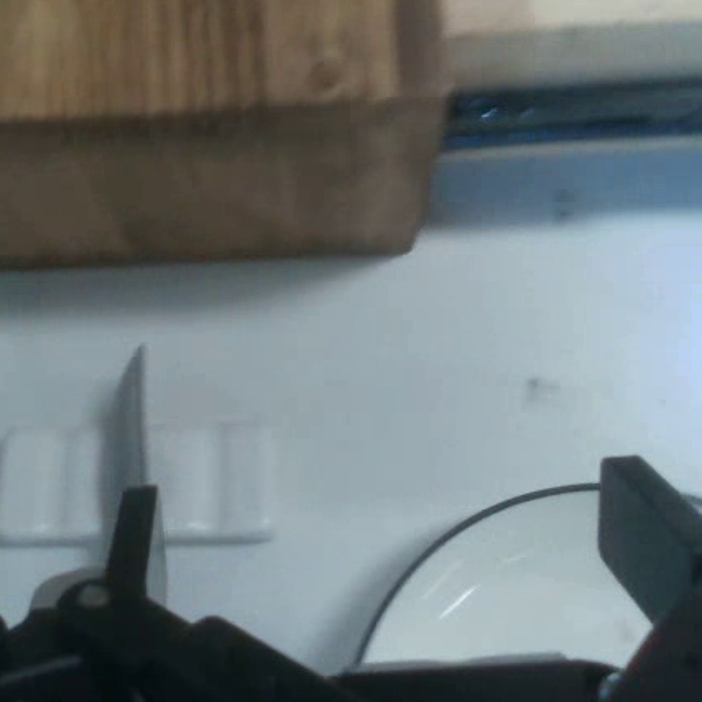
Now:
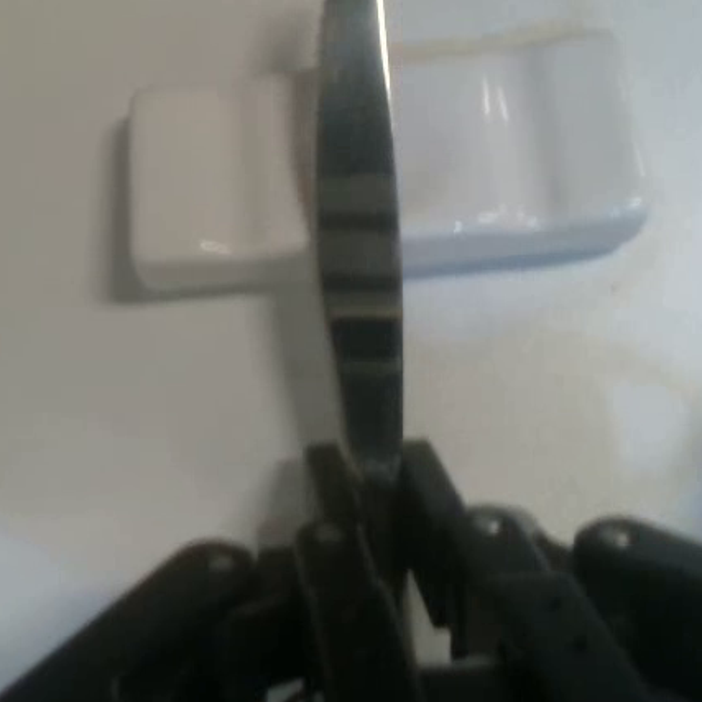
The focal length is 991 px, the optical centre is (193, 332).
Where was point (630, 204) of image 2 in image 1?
[264, 522]
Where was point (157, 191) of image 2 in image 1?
[14, 490]
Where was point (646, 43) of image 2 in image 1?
[304, 417]
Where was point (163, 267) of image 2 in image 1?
[13, 534]
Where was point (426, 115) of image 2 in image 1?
[164, 460]
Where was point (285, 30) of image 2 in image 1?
[106, 389]
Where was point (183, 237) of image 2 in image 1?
[25, 519]
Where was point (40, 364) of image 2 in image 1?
out of view
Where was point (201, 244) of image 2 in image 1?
[34, 524]
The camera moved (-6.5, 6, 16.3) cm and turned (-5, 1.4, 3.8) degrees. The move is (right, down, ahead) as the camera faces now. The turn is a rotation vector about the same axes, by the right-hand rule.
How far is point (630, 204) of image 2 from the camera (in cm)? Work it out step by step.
Match in image 1: (264, 522)
Lens distortion: small
With the camera's turn undone = (264, 522) rotated by (5, -1.4, -3.8) degrees = (248, 429)
Shift in x = 248 - 630 = -382 px
Pixels from centre = 248 - 193 = 55 px
Depth = (focal length · move right - pixels from centre · move ahead) / shift = (991 · (-6.5) - 55 · 16.3) / (-382) = (-6441.5 - 896.5) / (-382) = -7338 / (-382) = 19.2 cm
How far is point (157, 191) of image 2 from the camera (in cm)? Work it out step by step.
Match in image 1: (14, 490)
Lens distortion: small
With the camera's turn undone = (14, 490) rotated by (5, -1.4, -3.8) degrees = (-1, 415)
Shift in y = 415 - 191 = 224 px
Pixels from centre = 415 - 332 = 83 px
Depth = (focal length · move down - pixels from centre · move ahead) / shift = (991 · 6 - 83 · 16.3) / 224 = (5946 - 1352.9) / 224 = 4593.1 / 224 = 20.5 cm
